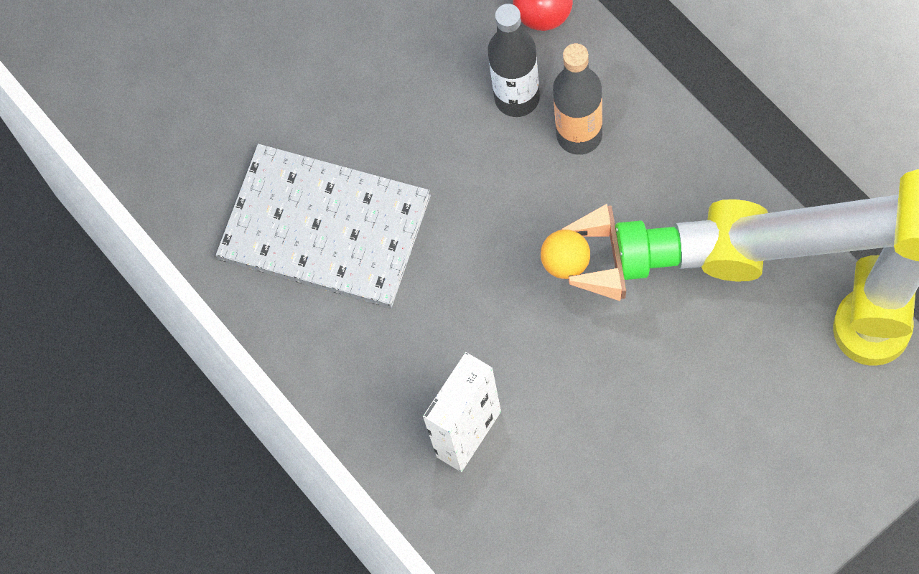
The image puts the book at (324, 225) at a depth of eight feet.
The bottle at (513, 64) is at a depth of eight feet.
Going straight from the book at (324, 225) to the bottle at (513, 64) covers one foot.
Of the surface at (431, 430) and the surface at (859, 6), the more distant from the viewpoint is the surface at (859, 6).
